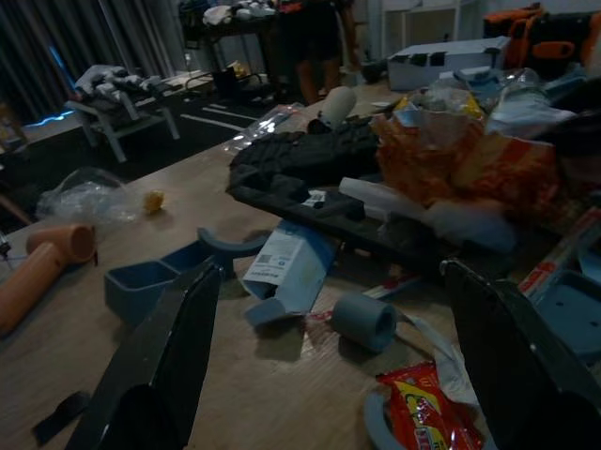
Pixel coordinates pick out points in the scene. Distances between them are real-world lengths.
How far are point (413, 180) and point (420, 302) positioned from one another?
8.9cm

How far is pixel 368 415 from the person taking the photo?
0.620 feet

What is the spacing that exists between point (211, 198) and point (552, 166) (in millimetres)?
353

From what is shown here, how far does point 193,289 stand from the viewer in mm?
85

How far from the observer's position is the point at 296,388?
22.2 cm

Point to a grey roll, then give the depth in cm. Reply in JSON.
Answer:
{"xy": [365, 322], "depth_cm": 22.6}

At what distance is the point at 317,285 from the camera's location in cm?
28.9

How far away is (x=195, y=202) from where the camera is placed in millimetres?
467

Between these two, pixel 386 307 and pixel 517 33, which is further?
pixel 517 33

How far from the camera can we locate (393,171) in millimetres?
295

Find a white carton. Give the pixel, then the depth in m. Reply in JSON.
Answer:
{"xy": [286, 267], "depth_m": 0.280}

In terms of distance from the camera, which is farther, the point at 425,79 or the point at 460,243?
the point at 425,79

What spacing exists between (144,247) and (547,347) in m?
0.395

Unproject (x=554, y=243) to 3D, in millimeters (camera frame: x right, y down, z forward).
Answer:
(186, 17, 285)

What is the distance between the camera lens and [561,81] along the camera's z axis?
48.5 centimetres

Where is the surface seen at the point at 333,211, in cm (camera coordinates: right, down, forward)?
(2.3, -0.8, 30.8)

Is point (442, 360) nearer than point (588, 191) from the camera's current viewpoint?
Yes

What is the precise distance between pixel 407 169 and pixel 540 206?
9.3 cm

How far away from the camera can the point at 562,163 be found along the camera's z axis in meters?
0.271
